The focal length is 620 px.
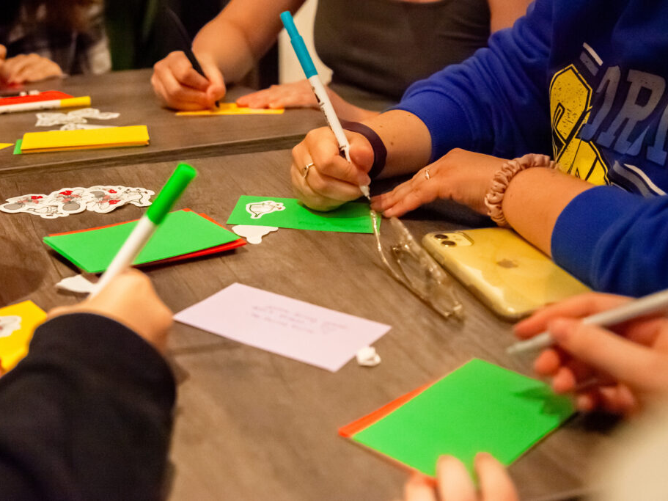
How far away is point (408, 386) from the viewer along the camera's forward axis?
1.57 ft

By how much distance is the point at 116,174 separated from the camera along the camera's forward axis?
91 cm

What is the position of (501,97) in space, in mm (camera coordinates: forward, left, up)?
(1016, -270, 248)

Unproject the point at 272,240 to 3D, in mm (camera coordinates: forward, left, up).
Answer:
(715, 71, 12)

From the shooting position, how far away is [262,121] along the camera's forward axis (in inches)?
46.2

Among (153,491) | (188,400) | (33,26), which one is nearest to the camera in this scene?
(153,491)

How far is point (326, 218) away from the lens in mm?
779

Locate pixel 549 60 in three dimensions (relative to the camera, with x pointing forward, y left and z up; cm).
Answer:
(90, -31, 27)

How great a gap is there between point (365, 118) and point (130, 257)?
83cm

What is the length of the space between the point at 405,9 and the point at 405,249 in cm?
93

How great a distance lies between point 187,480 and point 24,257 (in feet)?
1.28

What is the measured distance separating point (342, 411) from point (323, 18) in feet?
4.38

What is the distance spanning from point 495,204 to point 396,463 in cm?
39

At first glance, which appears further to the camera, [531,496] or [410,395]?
[410,395]

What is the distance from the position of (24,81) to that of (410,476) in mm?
1454

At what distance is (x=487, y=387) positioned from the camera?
0.47 metres

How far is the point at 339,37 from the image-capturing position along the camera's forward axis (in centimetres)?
154

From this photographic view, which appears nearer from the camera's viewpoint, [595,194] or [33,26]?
[595,194]

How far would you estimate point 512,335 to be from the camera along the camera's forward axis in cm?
54

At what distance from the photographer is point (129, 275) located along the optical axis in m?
0.49

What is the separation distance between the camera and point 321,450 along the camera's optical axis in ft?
1.36

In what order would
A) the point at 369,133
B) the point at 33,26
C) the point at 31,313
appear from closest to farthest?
the point at 31,313
the point at 369,133
the point at 33,26

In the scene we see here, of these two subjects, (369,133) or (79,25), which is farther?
(79,25)
